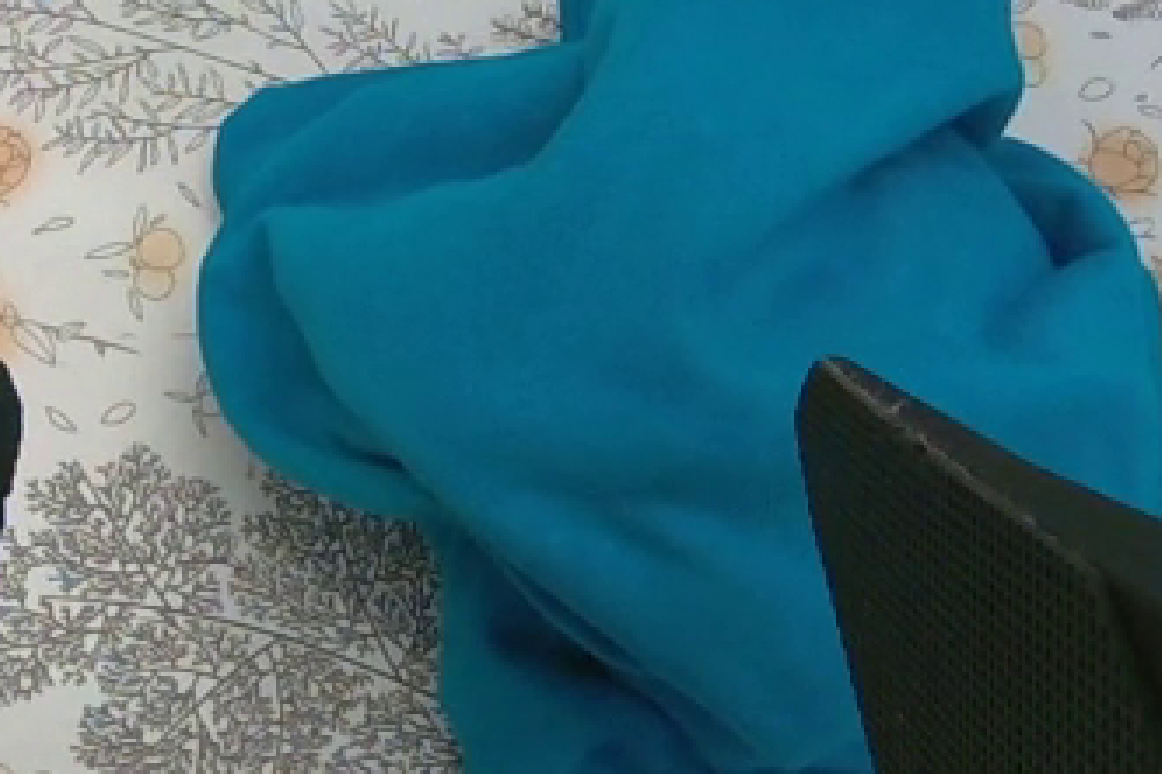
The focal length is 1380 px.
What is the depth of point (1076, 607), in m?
0.087
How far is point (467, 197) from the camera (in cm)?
22.1
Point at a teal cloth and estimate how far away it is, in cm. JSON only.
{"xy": [523, 295], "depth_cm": 21.1}
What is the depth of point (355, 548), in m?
0.293
